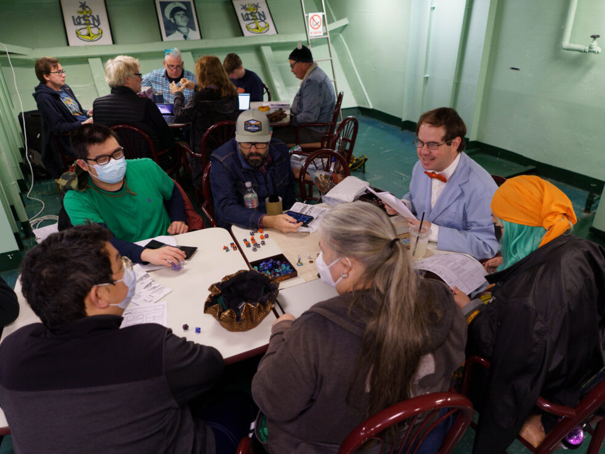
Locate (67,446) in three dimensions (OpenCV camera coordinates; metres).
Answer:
(-0.55, 0.52, 0.90)

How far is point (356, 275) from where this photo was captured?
1056 millimetres

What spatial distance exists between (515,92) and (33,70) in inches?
256

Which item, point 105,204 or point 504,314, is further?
point 105,204

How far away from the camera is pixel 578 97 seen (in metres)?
3.78

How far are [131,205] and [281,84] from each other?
16.7ft

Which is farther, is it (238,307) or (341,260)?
(238,307)

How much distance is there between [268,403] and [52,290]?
2.07 feet

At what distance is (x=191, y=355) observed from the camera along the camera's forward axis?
1087 mm

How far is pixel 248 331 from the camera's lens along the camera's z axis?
4.60 ft

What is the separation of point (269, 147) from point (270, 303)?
4.01 feet

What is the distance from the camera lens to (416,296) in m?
0.97

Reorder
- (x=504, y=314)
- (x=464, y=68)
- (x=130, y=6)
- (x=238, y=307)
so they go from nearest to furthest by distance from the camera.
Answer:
(x=504, y=314) → (x=238, y=307) → (x=464, y=68) → (x=130, y=6)

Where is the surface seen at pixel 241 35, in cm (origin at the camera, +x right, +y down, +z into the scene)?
(-105, -332, 655)

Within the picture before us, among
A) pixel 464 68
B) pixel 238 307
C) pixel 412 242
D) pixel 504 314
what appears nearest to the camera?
pixel 504 314

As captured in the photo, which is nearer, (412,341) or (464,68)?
(412,341)

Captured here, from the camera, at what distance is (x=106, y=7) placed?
19.1ft

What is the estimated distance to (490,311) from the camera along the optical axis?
4.22ft

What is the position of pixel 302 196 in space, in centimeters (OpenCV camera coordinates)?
(0, -21, 258)

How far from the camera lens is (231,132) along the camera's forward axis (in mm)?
3747

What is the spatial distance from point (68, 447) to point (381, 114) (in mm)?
6665

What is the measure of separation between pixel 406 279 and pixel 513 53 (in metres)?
4.58

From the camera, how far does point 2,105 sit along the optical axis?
444 cm
